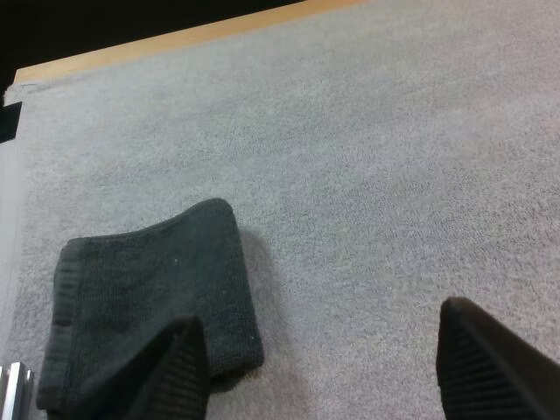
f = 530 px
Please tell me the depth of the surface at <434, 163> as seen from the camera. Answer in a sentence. It's about 44.2 cm away.
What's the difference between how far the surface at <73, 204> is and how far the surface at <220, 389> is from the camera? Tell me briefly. Around 11.0 cm deeper.
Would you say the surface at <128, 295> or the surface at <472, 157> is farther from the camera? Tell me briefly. the surface at <472, 157>
